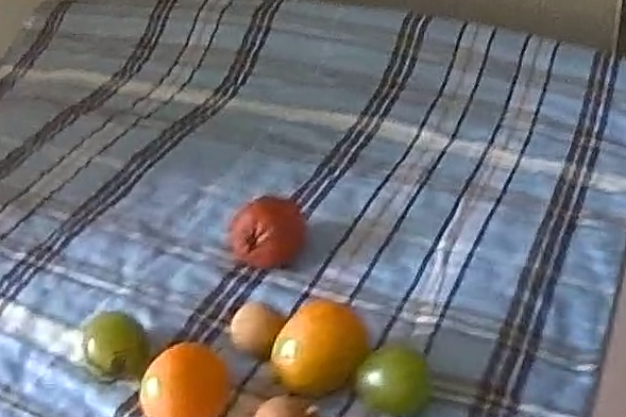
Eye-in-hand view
**Question:** Would moving the tangerine at (324,339) a bit to the left, as the camera sees it, bring it sideways closer to the unsorted fruit at (188,387)?
Options: no | yes
**Answer:** yes

**Question:** If a detector's box for the unsorted fruit at (188,387) landed squarely on the tangerine at (324,339), is the box displaced to the right or left of where it belongs?
Options: left | right
**Answer:** right

